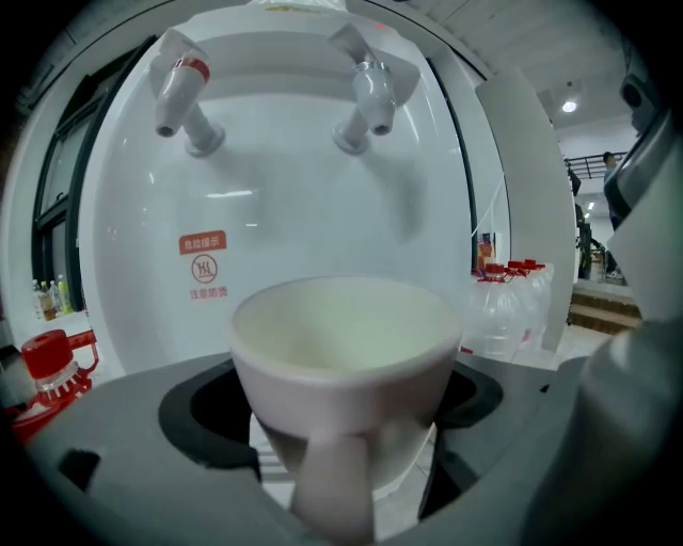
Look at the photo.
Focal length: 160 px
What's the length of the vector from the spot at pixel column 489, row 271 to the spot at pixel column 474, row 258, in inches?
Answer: 23.2 in
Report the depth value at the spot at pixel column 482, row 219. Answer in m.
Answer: 0.814 m
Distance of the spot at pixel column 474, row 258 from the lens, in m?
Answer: 0.868 m
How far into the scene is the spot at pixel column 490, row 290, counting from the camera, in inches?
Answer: 15.8 in
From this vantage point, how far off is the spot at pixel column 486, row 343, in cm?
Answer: 38.9 cm
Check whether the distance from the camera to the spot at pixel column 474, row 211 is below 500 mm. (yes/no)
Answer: no
